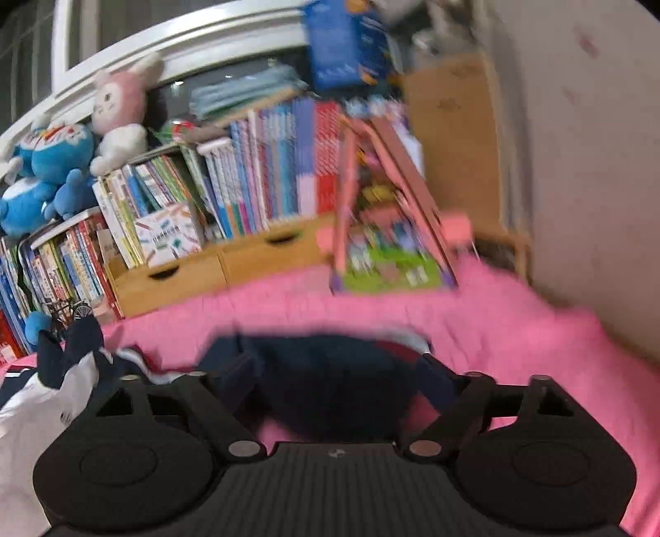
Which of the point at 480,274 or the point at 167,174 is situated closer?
the point at 480,274

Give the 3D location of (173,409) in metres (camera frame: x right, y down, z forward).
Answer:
(-0.045, 0.034, 0.073)

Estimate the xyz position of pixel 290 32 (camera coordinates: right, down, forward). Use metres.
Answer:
(-0.107, -0.588, 0.534)

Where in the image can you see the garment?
[330,372]

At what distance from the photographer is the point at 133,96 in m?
0.446

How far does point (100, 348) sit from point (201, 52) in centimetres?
65.1

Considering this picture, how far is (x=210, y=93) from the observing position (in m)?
0.487

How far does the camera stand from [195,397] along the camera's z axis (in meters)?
0.075

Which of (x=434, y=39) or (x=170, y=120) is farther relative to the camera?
(x=170, y=120)

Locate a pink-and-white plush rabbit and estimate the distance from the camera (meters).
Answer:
(120, 108), 0.440 meters

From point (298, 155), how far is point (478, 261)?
36.3 centimetres

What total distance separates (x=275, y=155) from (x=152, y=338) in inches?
15.21

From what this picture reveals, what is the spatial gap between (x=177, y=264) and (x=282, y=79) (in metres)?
0.414

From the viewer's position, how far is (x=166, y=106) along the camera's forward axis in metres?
0.546

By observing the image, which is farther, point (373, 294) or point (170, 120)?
point (170, 120)

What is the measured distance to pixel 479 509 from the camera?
0.037 meters

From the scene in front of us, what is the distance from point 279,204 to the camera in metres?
0.560

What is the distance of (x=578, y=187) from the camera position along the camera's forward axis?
9.91 inches

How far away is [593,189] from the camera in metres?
0.232
